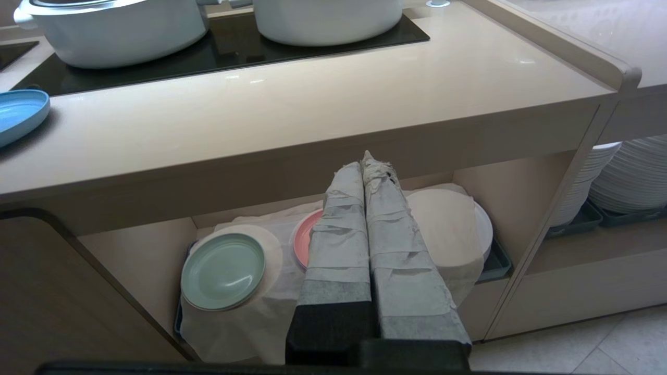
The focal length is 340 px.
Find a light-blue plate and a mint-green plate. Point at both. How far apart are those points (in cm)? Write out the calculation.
Light-blue plate: at (24, 103), depth: about 54.8 cm
Mint-green plate: at (225, 263), depth: about 76.7 cm
Difference in the image plane: about 41.1 cm
Depth difference = 76.7 - 54.8 = 21.9 cm
Total distance = sqrt(difference in the image plane^2 + depth difference^2) = sqrt(41.1^2 + 21.9^2) = 46.6 cm
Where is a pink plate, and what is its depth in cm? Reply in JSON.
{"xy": [299, 235], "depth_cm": 80.3}
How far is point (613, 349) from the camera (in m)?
1.02
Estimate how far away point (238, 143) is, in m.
0.42
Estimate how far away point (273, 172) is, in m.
0.43
